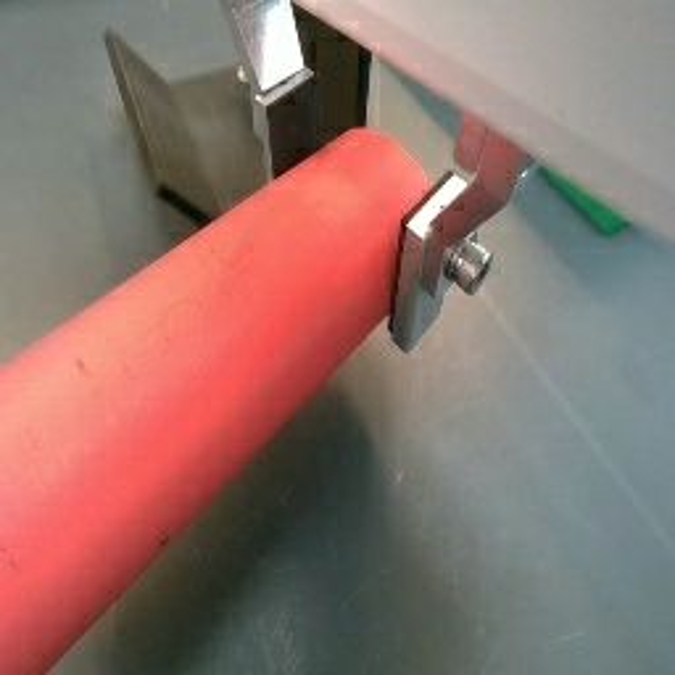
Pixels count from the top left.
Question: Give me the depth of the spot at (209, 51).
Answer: 30.2 cm

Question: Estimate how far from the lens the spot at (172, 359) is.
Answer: 10.2 cm

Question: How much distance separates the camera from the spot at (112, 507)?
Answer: 9.5 cm

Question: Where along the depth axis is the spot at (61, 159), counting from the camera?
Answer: 23.8 cm

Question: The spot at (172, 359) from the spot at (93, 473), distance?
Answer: 2.6 cm

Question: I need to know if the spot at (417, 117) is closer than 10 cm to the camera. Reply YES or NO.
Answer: NO

